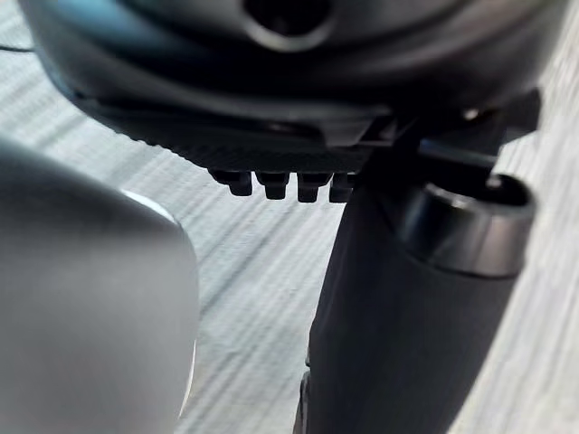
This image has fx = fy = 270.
closest to cam between the surface at <181, 188> and the surface at <504, 54>?
the surface at <504, 54>
What's the depth of the surface at <307, 227> in this frame?
about 62.5cm
Say the depth of the surface at <252, 267>.
about 56.8cm
Let me know the depth of the surface at <298, 335>.
about 58.6cm
Work out whether the surface at <261, 362> or the surface at <376, 27> is the more distant one.
the surface at <261, 362>
